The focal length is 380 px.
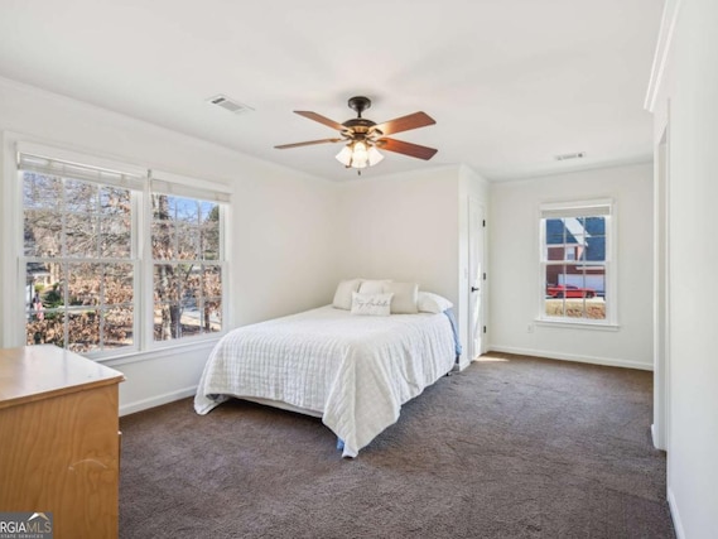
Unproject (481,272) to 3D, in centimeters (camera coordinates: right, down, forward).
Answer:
(170, 4, 526)

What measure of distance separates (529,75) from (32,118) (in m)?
3.39

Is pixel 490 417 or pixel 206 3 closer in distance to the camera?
pixel 206 3

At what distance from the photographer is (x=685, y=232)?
1.56 meters

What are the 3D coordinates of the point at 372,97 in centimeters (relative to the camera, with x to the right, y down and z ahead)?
(10, -122, 274)

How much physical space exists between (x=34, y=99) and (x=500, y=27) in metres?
3.10

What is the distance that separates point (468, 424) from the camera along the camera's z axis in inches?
119

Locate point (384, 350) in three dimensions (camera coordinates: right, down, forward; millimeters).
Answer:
(201, 629, 2984)

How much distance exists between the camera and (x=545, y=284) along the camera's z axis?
5.12m

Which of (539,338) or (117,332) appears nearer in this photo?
(117,332)

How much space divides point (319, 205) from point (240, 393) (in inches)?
111

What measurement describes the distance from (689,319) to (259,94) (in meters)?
2.79

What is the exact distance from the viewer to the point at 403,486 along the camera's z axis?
2.20 metres

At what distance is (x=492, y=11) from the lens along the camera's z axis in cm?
181

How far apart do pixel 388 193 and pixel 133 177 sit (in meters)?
2.90

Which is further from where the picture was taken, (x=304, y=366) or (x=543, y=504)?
(x=304, y=366)

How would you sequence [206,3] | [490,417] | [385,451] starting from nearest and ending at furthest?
[206,3], [385,451], [490,417]

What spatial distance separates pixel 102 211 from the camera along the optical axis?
3.23 meters

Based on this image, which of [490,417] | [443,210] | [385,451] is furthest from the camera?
[443,210]

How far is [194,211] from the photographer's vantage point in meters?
3.83

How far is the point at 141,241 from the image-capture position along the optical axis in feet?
11.2

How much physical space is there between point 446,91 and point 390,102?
0.41 meters

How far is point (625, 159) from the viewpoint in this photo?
4.26m
